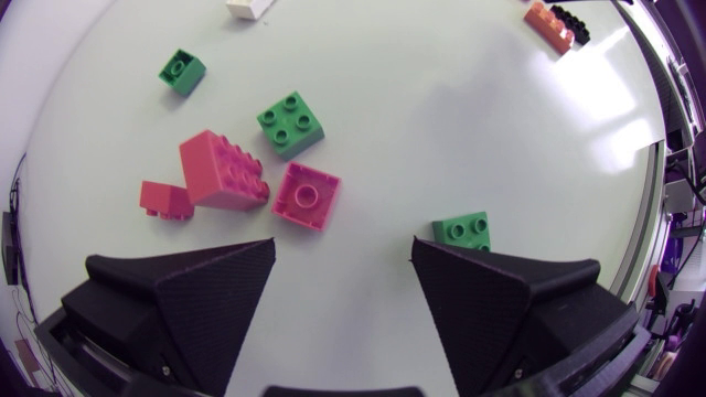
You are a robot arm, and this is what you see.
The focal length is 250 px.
the small green brick at (292, 130) est. width:
30 mm
